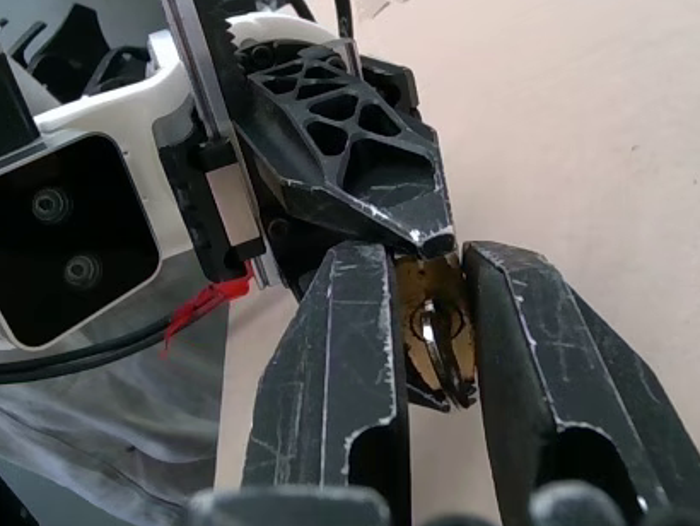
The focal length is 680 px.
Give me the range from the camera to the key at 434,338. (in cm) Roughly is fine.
9
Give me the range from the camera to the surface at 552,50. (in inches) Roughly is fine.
14
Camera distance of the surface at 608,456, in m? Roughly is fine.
0.06
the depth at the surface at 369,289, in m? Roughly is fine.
0.08
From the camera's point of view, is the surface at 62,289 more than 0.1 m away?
Yes
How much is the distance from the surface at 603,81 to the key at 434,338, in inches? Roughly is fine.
11
